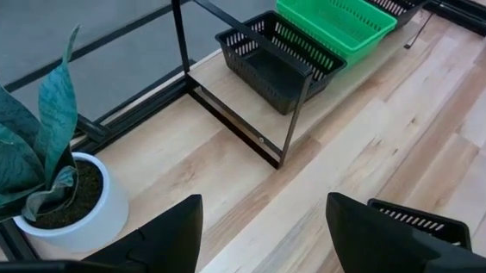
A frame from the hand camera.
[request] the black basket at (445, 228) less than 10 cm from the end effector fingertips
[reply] no
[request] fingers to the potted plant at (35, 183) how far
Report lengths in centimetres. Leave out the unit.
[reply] 23
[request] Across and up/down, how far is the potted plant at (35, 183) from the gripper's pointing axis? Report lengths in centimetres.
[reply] left by 19; down by 5
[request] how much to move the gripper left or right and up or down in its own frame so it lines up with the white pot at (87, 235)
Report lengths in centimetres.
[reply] left by 17; down by 12
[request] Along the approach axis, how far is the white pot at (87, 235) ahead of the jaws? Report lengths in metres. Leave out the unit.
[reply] 0.15
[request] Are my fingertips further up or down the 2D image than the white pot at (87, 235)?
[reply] up
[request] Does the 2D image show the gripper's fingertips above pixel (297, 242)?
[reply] yes
